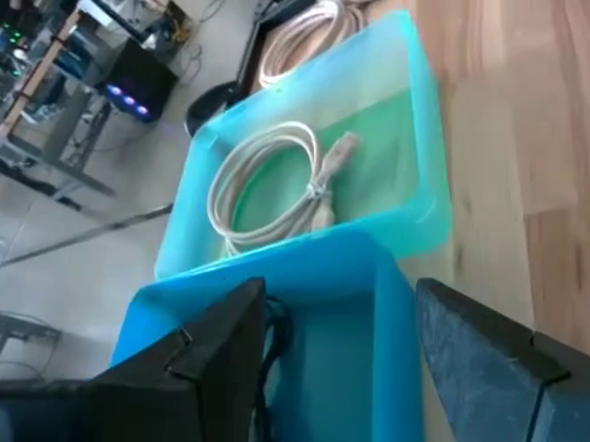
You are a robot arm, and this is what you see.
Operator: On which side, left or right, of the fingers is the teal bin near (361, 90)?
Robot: Right!
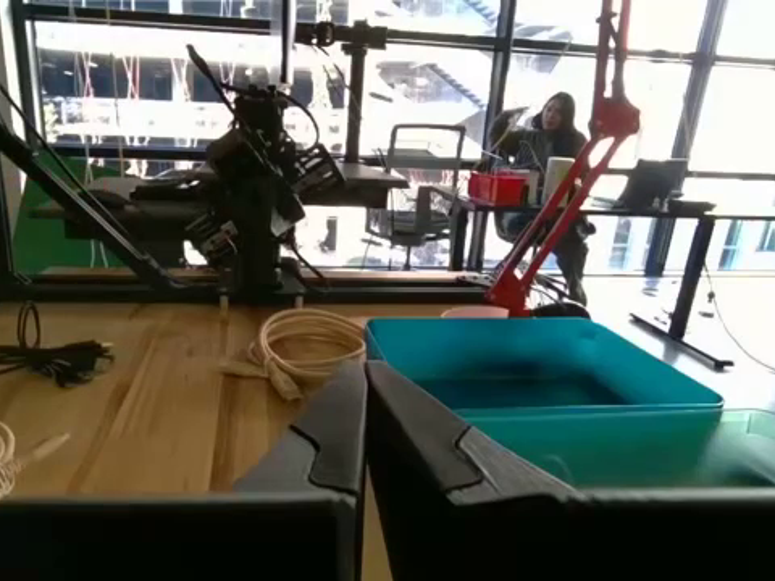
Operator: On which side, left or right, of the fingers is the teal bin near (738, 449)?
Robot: Right!
